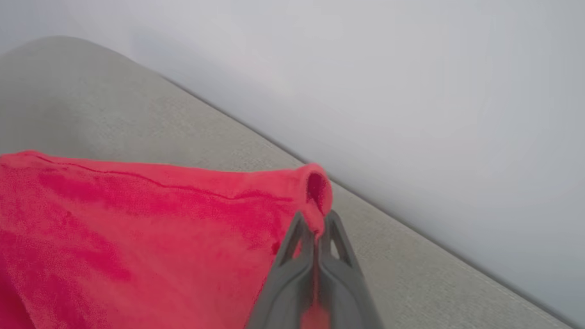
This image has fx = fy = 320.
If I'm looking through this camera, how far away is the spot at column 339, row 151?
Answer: I'd say 48.9 cm.
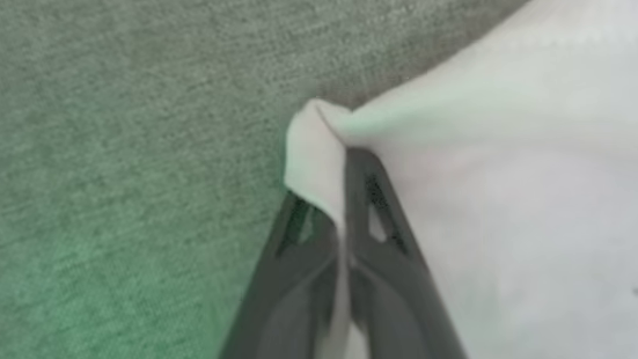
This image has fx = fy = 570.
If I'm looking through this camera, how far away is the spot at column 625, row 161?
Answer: I'd say 10.7 cm.
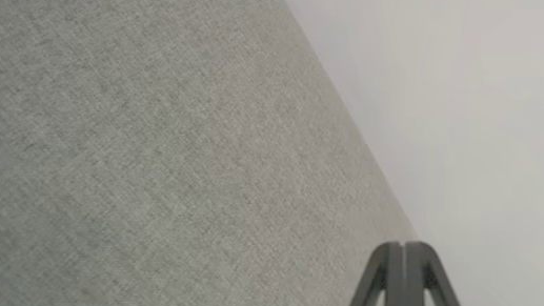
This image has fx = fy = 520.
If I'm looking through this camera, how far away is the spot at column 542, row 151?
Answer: I'd say 57.6 cm.
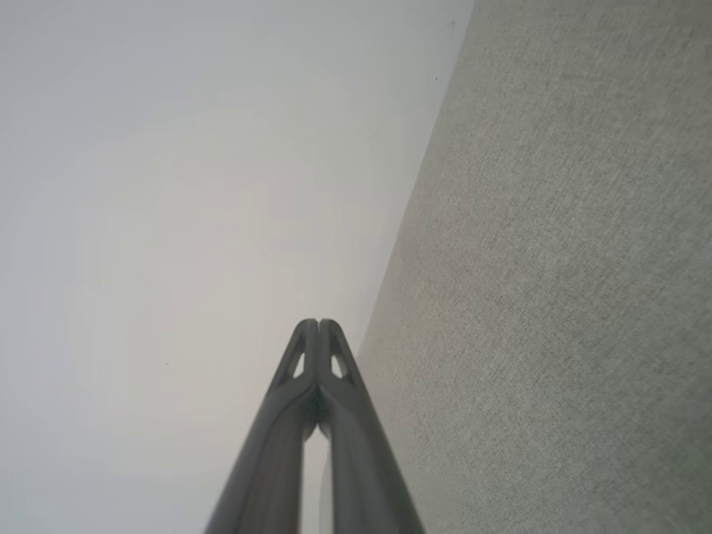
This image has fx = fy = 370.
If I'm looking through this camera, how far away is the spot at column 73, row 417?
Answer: I'd say 61.2 cm.
